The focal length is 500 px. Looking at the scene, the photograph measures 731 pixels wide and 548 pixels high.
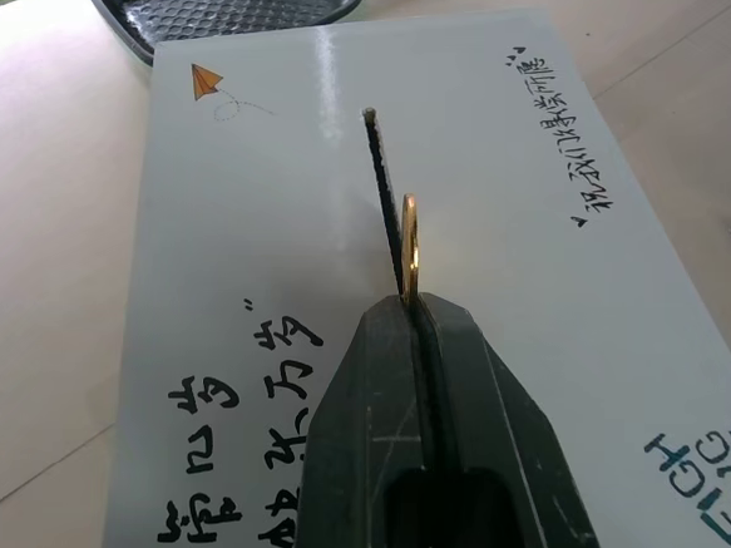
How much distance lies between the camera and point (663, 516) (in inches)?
3.61

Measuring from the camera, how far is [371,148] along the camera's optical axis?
0.431 feet

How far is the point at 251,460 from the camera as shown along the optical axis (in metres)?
0.093

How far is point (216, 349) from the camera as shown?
10.5 centimetres

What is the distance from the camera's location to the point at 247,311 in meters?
0.110

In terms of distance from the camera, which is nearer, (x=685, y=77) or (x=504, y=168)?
(x=504, y=168)

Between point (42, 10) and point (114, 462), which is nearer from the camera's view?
point (114, 462)

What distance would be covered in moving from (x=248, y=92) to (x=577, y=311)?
10.5cm

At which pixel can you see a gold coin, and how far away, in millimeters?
[410,245], 110 millimeters

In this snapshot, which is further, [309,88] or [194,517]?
[309,88]

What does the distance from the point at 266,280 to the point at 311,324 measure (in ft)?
0.051

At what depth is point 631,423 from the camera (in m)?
0.098

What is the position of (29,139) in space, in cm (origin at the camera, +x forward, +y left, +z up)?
(32.1, 22.2, 8.9)

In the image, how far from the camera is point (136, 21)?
0.363 metres

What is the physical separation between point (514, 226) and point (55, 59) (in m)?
0.387

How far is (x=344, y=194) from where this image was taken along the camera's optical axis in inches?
4.91

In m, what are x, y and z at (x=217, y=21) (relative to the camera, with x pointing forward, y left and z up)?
(0.348, 0.105, 0.179)

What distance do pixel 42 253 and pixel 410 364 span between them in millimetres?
281
